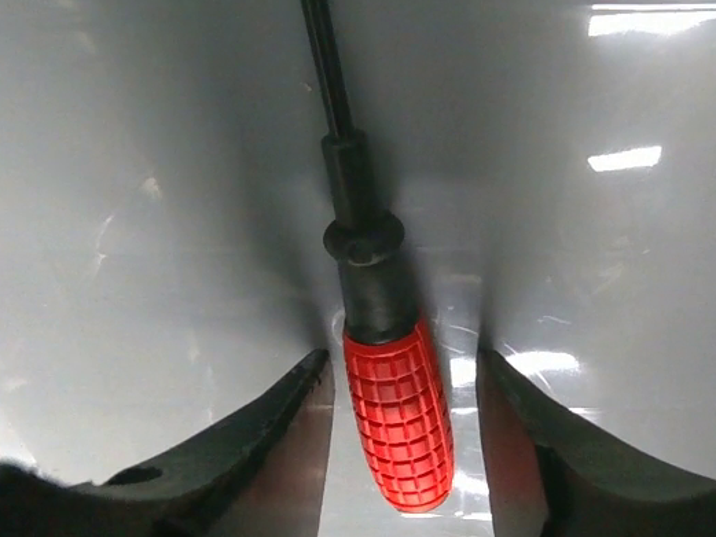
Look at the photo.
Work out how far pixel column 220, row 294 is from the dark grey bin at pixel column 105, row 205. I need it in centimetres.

About 3.2 cm

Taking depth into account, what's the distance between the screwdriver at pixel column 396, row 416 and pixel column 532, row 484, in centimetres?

About 5.7 cm

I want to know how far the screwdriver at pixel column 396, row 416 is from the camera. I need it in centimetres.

About 13.8 cm

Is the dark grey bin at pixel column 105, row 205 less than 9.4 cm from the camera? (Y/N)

N

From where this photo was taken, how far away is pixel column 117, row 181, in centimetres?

About 13.2 cm

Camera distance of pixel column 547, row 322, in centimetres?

About 14.0 cm

